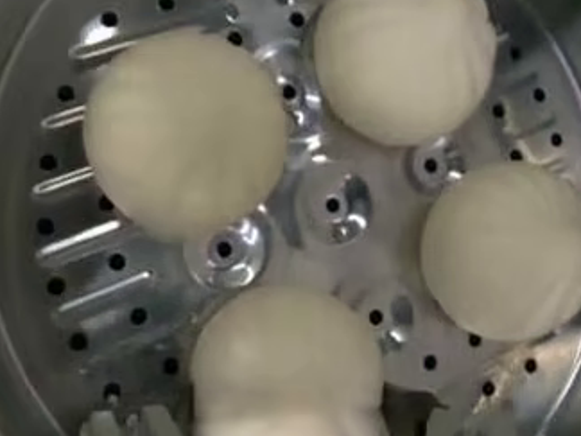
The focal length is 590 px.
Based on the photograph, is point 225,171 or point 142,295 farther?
point 142,295

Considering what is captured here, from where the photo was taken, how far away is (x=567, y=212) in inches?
8.97

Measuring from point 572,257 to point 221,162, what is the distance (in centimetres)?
13.6

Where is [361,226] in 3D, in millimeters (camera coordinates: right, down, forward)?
(31, 4, 263)

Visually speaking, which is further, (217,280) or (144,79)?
(217,280)

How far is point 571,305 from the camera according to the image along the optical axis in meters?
0.230

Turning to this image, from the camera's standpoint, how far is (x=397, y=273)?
26.3 cm

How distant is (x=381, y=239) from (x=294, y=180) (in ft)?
0.171

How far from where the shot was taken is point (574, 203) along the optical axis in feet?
0.760

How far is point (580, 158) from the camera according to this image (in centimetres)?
26.5

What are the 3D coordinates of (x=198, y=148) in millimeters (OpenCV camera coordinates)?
(-32, -24, 201)

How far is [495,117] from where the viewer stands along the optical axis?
263mm

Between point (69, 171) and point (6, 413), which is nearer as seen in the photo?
point (6, 413)

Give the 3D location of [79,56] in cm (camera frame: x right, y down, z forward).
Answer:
(-8.2, -6.3, 22.9)

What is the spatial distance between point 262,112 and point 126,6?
0.076 metres

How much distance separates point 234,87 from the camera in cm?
20.9

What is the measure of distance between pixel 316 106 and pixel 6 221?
0.135 meters

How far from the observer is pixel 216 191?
8.07 inches

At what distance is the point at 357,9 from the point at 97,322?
0.525 feet

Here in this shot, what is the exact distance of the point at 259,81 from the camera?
0.709ft
